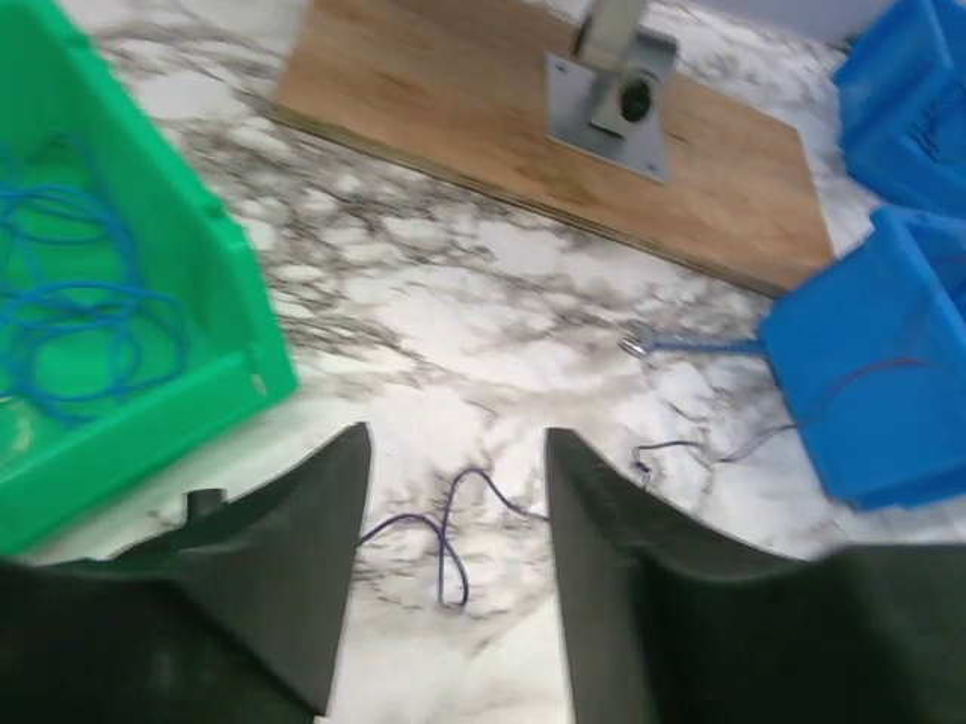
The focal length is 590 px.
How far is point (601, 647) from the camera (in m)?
0.083
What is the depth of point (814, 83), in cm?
67.5
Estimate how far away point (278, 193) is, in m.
0.319
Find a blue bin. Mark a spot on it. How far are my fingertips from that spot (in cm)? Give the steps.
Where the fingertips would meet: at (461, 443), depth ≈ 14.9 cm
Blue bin: at (864, 343), depth ≈ 34.2 cm
Ahead = object depth − fingertip depth = 34.2 − 14.9 = 19.3 cm
Right of the fingertips ≈ 22.6 cm
Down from the fingertips ≈ -3.4 cm
Distance = √(ahead² + right² + down²) = √(19.3² + 22.6² + (-3.4)²) = 29.9 cm
